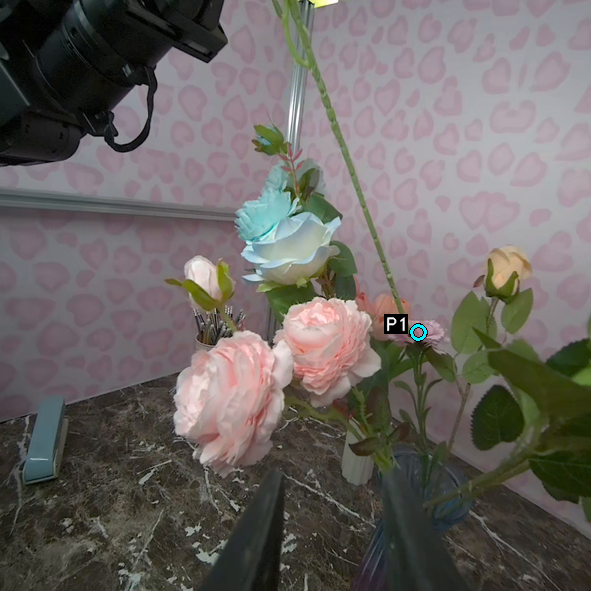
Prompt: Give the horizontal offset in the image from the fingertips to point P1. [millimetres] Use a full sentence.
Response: I need to move sideways to line up with point P1, and the move is 98 mm to the right.

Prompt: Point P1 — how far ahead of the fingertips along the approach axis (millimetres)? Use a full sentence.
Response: The forward distance from the fingertips along the tool axis to point P1 is 265 mm.

